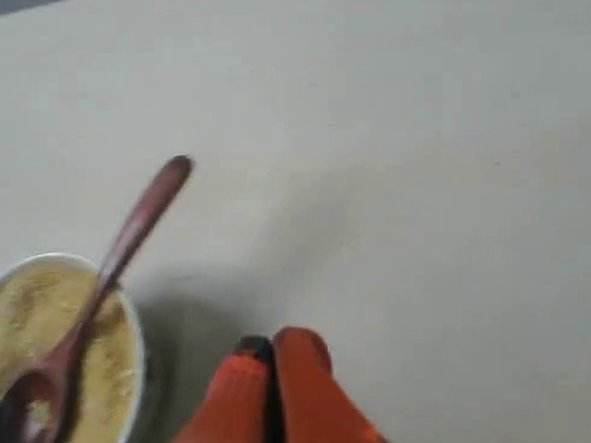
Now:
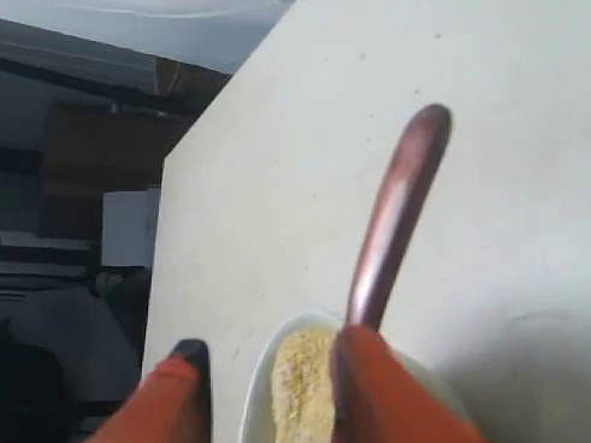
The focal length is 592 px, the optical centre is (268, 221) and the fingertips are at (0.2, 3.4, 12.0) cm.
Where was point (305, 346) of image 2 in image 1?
[41, 277]
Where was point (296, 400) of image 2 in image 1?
[22, 315]
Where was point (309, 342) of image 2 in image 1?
[47, 275]
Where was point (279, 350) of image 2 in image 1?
[13, 280]
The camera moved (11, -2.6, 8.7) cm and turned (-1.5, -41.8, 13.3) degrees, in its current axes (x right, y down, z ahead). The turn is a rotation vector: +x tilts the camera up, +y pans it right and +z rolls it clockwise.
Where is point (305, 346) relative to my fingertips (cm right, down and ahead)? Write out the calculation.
Match in image 1: (41, 277)
Lens distortion: small
Corrected for the turn = (41, 277) rotated by (1.5, 41.8, -13.3) degrees = (507, 260)
Disparity in x = 507 - 305 = 202 px
Pixels from centre = 507 - 268 = 239 px
Depth = (focal length · move right - pixels from centre · move ahead) / disparity = (592 · 11 - 239 · 8.7) / 202 = (6512 - 2079.3) / 202 = 4432.7 / 202 = 21.9 cm
Right of the camera = (x - centre x) · depth / focal length = (305 - 268) · 21.9 / 592 = 1.4 cm
Down from the camera = (y - centre y) · depth / focal length = (346 - 221) · 21.9 / 592 = 4.6 cm
Offset = (right, down, depth) - fingertips = (1.4, 4.6, 21.9) - (0.2, 3.4, 12.0) = (1.2, 1.2, 9.9) cm
Is that point where the fingertips would close? no
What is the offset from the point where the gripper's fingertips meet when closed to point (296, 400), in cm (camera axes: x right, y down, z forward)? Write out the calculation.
Match in image 1: (22, 315)
Lens distortion: small
Corrected for the turn = (22, 315) rotated by (1.5, 41.8, -13.3) degrees = (497, 299)
Disparity in x = 497 - 296 = 201 px
Pixels from centre = 497 - 268 = 229 px
Depth = (focal length · move right - pixels from centre · move ahead) / disparity = (592 · 11 - 229 · 8.7) / 201 = (6512 - 1992.3) / 201 = 4519.7 / 201 = 22.5 cm
Right of the camera = (x - centre x) · depth / focal length = (296 - 268) · 22.5 / 592 = 1.1 cm
Down from the camera = (y - centre y) · depth / focal length = (400 - 221) · 22.5 / 592 = 6.8 cm
Offset = (right, down, depth) - fingertips = (1.1, 6.8, 22.5) - (0.2, 3.4, 12.0) = (0.9, 3.4, 10.5) cm
Is that point where the fingertips would close? no
